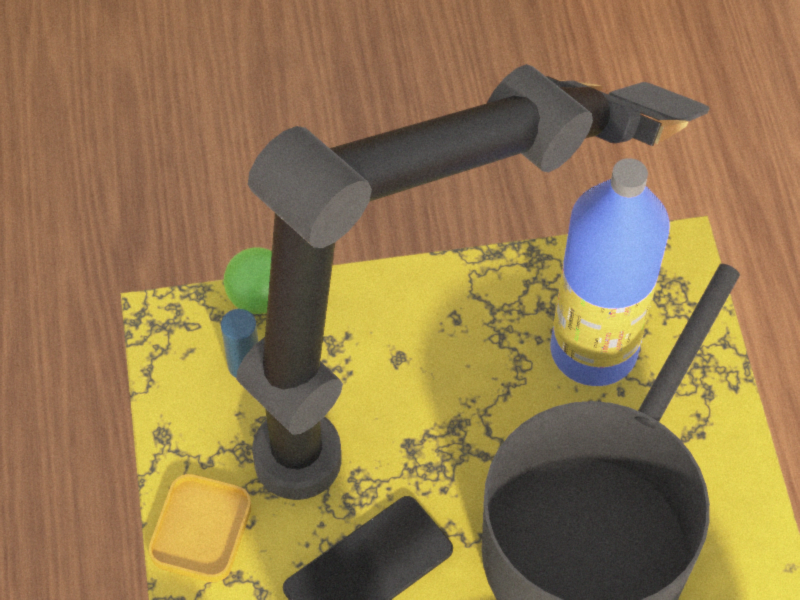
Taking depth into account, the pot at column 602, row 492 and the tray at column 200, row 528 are 1.3 feet apart.
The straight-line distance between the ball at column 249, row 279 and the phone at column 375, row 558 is 1.0 feet.
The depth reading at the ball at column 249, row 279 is 5.8 feet.
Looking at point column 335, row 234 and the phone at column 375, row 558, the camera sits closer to point column 335, row 234.
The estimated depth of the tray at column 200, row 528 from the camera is 5.5 feet.
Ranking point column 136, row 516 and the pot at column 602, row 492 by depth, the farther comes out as point column 136, row 516.
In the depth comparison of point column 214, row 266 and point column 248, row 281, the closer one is point column 248, row 281.
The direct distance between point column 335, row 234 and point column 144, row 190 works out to 4.7 feet.
